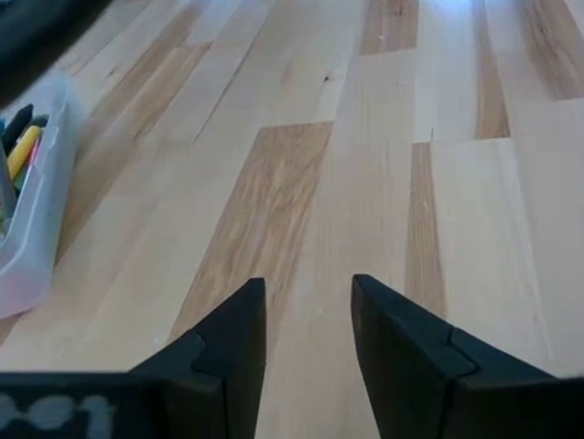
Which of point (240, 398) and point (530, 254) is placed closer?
point (240, 398)

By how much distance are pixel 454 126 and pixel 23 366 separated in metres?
0.231

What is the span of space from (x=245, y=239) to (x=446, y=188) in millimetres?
93

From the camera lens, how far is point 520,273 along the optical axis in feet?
0.487

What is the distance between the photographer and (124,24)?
0.498 meters

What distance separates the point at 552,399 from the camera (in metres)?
0.041

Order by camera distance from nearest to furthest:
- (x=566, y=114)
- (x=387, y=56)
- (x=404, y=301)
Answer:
(x=404, y=301)
(x=566, y=114)
(x=387, y=56)

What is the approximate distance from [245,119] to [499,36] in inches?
6.46

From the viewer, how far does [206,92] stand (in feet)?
1.017

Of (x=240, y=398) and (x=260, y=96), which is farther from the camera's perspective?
(x=260, y=96)

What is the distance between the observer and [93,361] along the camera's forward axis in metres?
0.167

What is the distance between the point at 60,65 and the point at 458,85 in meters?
0.425

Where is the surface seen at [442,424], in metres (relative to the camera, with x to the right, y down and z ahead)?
(0.023, 0.031, 0.062)

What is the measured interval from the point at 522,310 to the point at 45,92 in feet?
1.131

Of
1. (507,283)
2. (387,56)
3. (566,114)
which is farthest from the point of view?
(387,56)

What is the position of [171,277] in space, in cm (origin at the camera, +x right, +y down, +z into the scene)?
(-5.6, 2.7, 18.9)

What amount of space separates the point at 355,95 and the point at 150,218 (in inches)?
5.57

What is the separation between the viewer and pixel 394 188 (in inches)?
7.57

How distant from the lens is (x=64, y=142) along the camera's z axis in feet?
0.868

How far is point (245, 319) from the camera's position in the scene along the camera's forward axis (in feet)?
0.258

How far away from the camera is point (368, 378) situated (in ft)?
0.303

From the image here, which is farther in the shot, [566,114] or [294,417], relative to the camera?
[566,114]

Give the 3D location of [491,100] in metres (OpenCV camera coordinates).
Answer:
(0.103, -0.062, 0.219)
